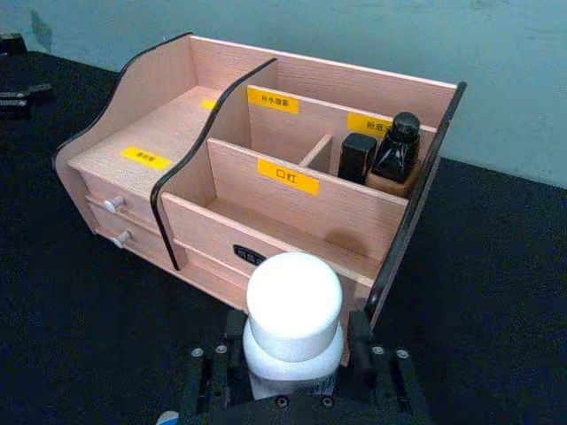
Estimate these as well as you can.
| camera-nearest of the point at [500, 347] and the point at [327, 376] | the point at [327, 376] |
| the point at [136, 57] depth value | 32 cm |
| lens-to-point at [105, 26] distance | 59 cm |
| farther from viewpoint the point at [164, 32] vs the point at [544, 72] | the point at [164, 32] |
